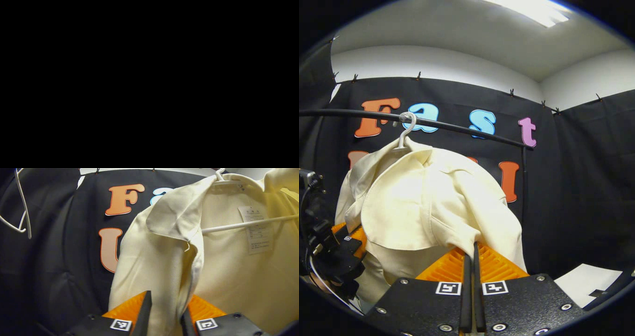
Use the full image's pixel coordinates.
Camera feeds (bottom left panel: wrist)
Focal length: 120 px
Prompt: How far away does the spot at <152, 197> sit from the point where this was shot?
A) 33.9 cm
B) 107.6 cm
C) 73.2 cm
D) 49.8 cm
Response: C

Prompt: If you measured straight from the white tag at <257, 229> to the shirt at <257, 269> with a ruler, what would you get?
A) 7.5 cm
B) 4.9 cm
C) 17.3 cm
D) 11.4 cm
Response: A

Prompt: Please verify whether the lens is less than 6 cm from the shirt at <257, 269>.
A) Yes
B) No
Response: B

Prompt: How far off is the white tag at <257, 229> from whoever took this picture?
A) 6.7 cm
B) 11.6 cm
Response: B

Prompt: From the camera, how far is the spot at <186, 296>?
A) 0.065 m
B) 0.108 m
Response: B

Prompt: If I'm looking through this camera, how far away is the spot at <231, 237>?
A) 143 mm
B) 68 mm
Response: A

